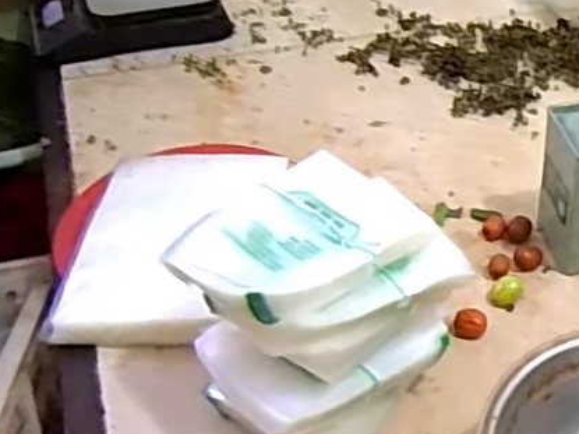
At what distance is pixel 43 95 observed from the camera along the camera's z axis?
949 mm

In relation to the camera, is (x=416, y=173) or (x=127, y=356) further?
(x=416, y=173)

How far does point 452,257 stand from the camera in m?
0.507

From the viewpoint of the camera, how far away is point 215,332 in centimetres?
53.2

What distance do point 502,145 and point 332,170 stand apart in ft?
0.968

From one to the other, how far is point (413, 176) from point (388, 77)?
0.580 ft

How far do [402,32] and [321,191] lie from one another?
503mm

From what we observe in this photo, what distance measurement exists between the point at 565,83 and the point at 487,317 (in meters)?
0.387

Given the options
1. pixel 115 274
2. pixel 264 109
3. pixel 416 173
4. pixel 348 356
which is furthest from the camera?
pixel 264 109

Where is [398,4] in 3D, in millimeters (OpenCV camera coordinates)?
(144, -278, 1043)

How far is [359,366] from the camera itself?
20.04 inches

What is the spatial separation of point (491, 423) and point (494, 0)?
77.4 centimetres

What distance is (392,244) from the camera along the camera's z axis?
1.591 ft

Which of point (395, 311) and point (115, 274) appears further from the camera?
point (115, 274)

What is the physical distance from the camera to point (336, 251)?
1.590 feet

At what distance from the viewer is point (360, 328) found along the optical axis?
47.1 cm

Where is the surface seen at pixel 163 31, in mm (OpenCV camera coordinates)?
(-143, -220, 992)

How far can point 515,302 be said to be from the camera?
62.1 cm

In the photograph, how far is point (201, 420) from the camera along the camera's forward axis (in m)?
0.562

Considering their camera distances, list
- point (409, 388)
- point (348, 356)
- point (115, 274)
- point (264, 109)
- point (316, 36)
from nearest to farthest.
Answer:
1. point (348, 356)
2. point (409, 388)
3. point (115, 274)
4. point (264, 109)
5. point (316, 36)

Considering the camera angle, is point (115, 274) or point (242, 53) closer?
point (115, 274)

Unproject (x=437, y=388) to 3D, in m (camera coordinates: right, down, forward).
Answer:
(0.106, 0.122, 0.564)

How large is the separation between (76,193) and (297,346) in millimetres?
376
